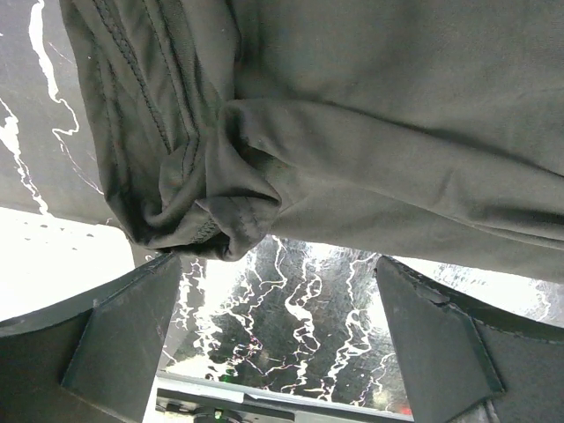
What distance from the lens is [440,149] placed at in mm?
170

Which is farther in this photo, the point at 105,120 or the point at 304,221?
the point at 304,221

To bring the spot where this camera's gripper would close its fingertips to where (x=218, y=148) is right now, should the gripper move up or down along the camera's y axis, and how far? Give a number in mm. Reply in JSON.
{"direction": "up", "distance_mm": 48}

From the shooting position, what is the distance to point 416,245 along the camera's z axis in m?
0.230

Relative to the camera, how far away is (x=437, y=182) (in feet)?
0.597

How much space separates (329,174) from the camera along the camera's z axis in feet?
0.578

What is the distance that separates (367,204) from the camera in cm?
21.1

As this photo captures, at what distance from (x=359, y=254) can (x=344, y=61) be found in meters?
0.133

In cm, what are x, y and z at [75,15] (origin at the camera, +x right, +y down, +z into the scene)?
(-9.1, -8.7, 14.8)

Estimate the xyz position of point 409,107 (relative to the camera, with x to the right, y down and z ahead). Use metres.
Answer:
(0.060, -0.051, 0.163)

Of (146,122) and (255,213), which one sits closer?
(255,213)

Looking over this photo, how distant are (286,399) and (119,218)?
0.336 metres

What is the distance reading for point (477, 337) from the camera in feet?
0.251

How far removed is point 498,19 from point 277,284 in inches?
8.36

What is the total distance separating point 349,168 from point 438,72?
59 millimetres

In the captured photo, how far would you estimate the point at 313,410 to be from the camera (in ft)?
1.431

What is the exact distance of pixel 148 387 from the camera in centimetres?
11.4

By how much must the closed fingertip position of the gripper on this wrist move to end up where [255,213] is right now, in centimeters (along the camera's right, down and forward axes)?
(-1.1, -2.0, 0.5)

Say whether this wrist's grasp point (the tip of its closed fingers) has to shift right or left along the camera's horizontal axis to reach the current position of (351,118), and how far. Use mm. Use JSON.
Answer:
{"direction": "right", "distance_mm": 34}

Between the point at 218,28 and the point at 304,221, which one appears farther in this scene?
the point at 304,221

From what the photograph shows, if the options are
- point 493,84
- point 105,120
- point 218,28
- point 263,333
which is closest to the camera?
point 218,28

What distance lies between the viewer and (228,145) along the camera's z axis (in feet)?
0.489

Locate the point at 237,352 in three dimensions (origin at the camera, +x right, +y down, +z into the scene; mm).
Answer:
(-48, 143, 355)

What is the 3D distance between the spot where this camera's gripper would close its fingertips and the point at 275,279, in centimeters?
12.5

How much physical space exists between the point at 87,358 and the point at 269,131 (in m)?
0.108

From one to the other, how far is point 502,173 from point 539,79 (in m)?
0.046

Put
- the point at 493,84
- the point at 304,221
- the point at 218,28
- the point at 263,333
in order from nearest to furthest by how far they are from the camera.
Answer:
the point at 218,28 < the point at 493,84 < the point at 304,221 < the point at 263,333
